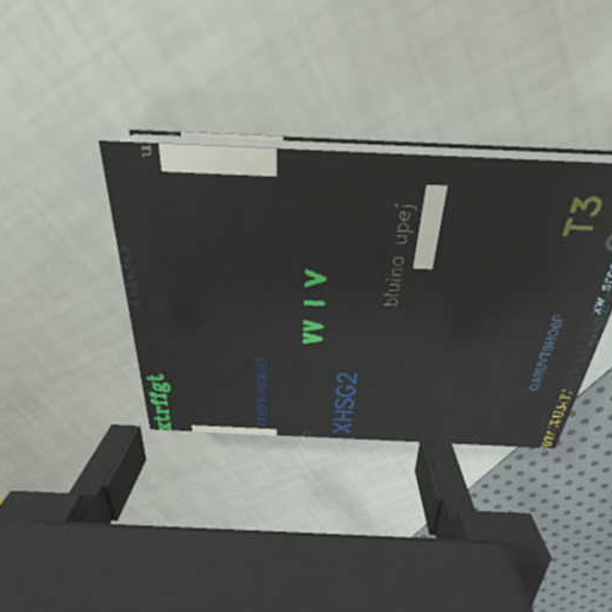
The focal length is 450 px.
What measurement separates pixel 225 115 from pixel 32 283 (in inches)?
4.35

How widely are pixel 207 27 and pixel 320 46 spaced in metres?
0.04

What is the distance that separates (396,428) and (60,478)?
19.0cm

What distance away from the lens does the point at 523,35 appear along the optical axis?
142mm

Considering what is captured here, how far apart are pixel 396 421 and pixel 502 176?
0.10m

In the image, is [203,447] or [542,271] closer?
[542,271]

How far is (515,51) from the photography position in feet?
0.47

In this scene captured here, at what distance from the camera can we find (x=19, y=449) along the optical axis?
0.24m

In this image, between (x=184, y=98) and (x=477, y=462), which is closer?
(x=184, y=98)

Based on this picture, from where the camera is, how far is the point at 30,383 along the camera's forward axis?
21.8 centimetres

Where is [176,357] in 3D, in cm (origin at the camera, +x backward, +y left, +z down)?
(-17.6, 5.1, 2.0)

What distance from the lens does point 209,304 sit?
16.5 centimetres

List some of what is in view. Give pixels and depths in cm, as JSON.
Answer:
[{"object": "book", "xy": [367, 282], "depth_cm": 15.8}]

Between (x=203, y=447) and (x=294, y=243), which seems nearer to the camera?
(x=294, y=243)

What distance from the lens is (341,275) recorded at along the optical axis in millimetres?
157

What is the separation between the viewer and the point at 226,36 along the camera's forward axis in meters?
0.14

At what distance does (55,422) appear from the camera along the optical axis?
230 millimetres

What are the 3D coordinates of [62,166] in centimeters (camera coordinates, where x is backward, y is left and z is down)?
(-16.7, 9.1, -5.2)
